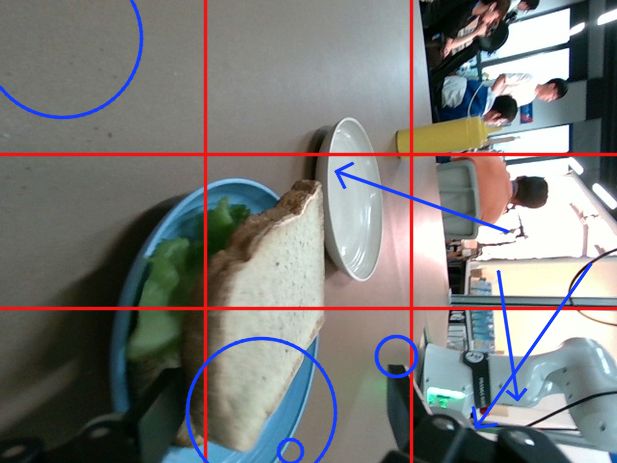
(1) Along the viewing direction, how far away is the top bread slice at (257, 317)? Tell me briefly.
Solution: Estimated at 17.5 cm.
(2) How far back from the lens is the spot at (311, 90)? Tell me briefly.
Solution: 42.6 cm, roughly.
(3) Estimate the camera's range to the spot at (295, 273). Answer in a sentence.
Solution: The camera is 21.2 cm from the spot at (295, 273).
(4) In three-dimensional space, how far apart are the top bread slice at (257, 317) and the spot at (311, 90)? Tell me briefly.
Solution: Estimated: 32.5 cm.
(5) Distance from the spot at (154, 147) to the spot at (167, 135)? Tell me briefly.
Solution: Roughly 1.3 cm.
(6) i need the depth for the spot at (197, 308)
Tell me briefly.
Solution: Roughly 15.6 cm.
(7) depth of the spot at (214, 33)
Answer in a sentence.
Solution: The spot at (214, 33) sits about 27.4 cm away.
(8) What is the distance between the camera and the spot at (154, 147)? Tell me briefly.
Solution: 22.0 cm from the camera.
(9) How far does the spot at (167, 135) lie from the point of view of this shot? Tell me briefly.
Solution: Looks like 22.9 cm.
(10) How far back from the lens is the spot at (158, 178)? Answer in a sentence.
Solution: I'd estimate 22.0 cm.
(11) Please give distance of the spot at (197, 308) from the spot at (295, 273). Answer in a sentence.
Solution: I'd say 6.9 cm.
